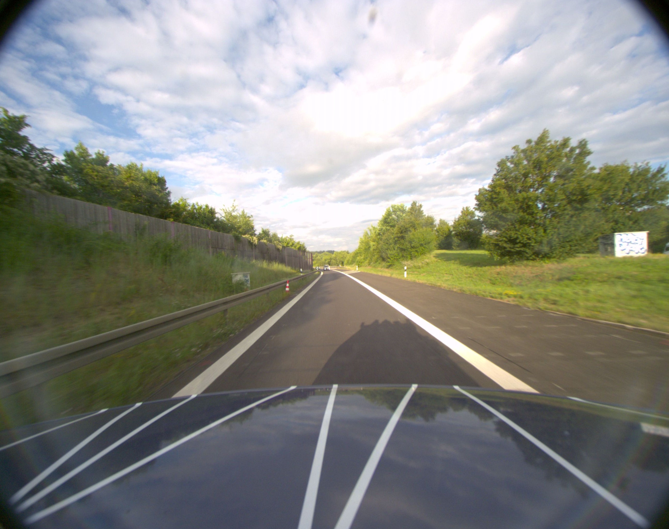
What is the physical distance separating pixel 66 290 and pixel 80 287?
0.52 metres

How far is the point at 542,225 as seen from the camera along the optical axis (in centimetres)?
1277

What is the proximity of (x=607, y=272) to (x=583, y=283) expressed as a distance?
152cm

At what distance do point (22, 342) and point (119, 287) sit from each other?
3.29 metres

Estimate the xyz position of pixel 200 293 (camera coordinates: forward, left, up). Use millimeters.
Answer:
(10781, 6185, -1215)

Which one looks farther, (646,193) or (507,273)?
(646,193)

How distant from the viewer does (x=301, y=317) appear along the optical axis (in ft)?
25.2

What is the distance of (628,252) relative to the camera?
1384 centimetres

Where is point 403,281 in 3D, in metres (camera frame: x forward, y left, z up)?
(19.29, -5.54, -1.14)

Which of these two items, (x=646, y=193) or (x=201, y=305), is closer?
(x=201, y=305)

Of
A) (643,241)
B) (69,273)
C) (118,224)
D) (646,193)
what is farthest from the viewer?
(646,193)

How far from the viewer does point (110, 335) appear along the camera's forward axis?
5323 mm

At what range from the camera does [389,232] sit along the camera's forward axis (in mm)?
41384

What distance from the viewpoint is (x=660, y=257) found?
12.1m

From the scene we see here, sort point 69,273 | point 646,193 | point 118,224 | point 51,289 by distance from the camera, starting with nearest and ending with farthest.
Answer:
point 51,289 → point 69,273 → point 118,224 → point 646,193

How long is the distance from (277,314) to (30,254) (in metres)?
6.53

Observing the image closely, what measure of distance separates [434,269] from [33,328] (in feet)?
79.9

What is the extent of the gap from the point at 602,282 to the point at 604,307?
4.58 metres

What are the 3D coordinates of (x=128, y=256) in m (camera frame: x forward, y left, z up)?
(10.00, 8.84, 0.46)

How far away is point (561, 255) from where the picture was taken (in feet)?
45.1

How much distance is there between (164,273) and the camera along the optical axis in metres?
10.5

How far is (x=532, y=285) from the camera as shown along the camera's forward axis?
1179 cm

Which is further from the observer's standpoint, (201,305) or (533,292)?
(533,292)
